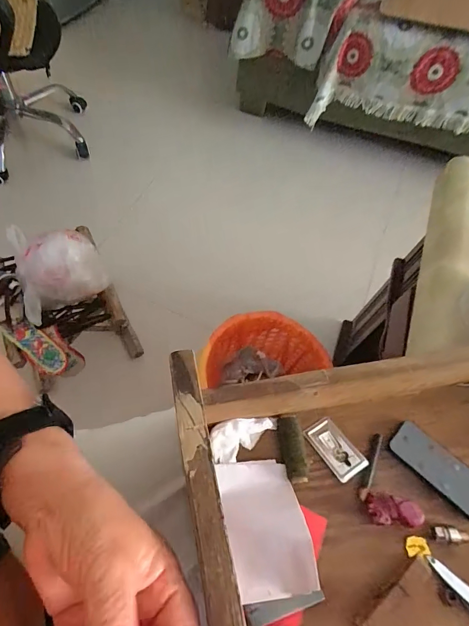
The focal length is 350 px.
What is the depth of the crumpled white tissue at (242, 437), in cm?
32.5
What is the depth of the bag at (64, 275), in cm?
68.3
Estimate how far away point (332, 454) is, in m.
0.33
